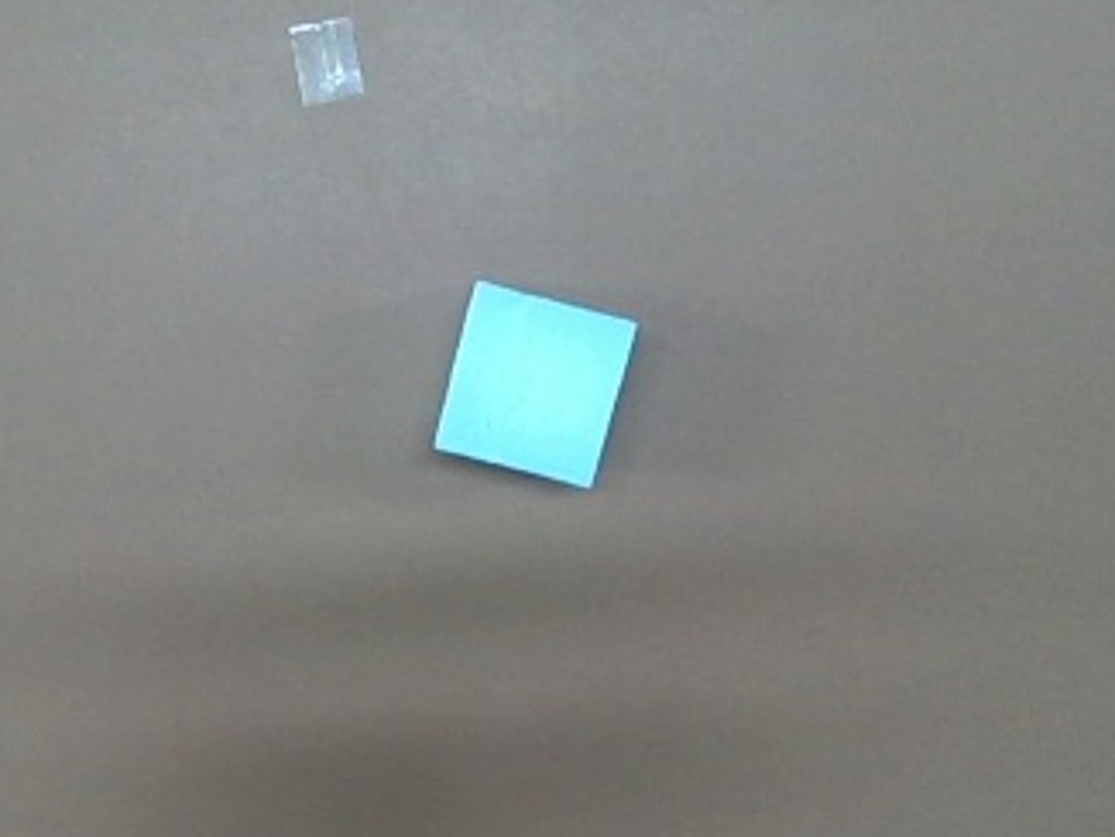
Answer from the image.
I'm curious how wide the light sky-blue block is. (in millimetres) No need to be exact. approx. 61 mm
